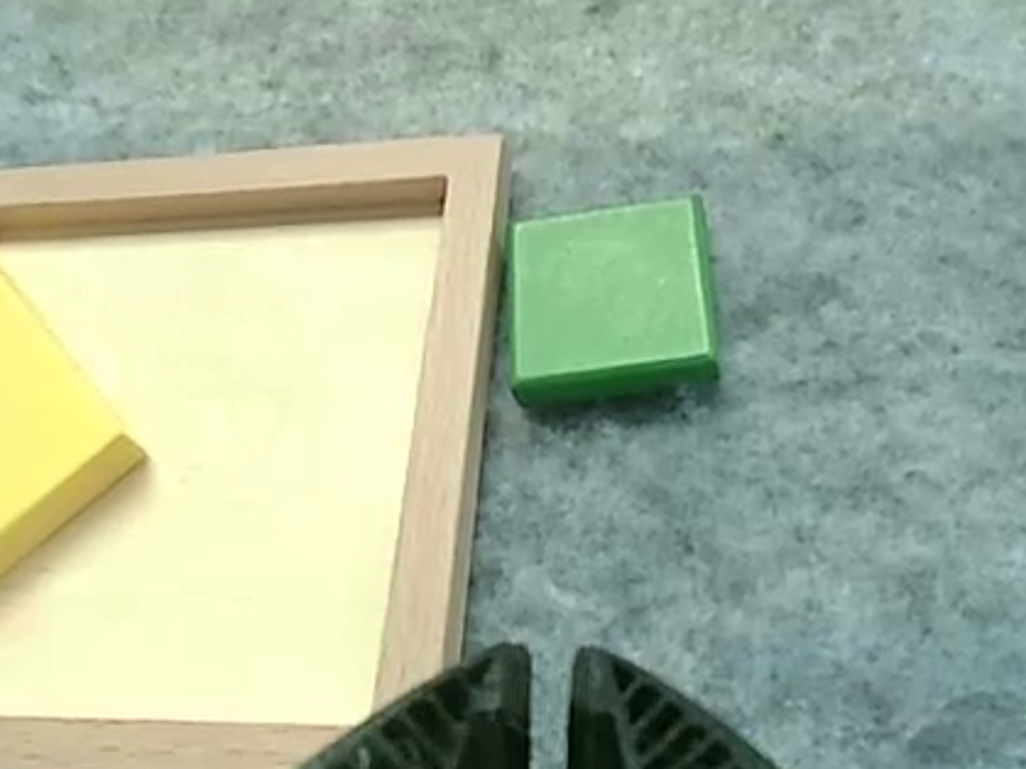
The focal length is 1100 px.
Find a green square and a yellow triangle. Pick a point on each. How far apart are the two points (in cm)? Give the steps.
Green square: at (610, 285), depth ≈ 18.8 cm
Yellow triangle: at (1, 444), depth ≈ 19.4 cm
Offset in the image plane ≈ 11.0 cm
Depth offset = 19.4 - 18.8 = 0.6 cm
Total distance = √(offset in the image plane² + depth offset²) = √(11.0² + 0.6²) = 11.0 cm
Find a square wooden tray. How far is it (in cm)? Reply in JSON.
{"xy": [280, 309], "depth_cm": 20.8}
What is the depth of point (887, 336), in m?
0.186
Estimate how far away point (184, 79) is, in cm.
24.1
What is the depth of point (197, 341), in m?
0.208
